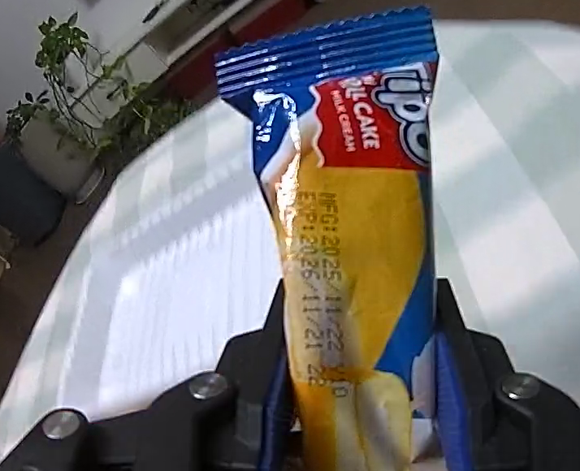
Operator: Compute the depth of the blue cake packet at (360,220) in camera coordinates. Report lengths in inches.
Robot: 3.7 in.
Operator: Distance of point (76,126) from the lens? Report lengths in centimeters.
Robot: 237.7 cm.
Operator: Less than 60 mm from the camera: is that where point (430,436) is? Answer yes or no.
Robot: No.
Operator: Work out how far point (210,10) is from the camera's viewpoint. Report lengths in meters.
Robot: 2.193 m.
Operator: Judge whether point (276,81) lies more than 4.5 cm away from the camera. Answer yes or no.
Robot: Yes.
